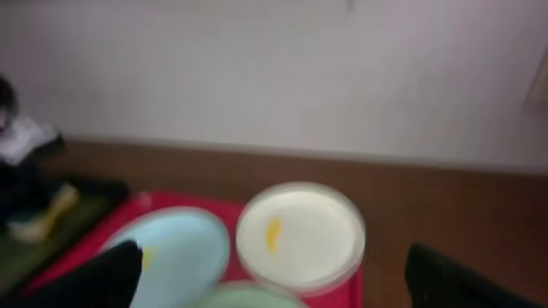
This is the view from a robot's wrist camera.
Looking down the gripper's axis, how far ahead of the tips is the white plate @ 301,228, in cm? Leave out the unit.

27.9

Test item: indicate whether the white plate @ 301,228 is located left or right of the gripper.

right

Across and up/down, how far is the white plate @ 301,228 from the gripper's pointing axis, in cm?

4.6 to the right, 21.9 down

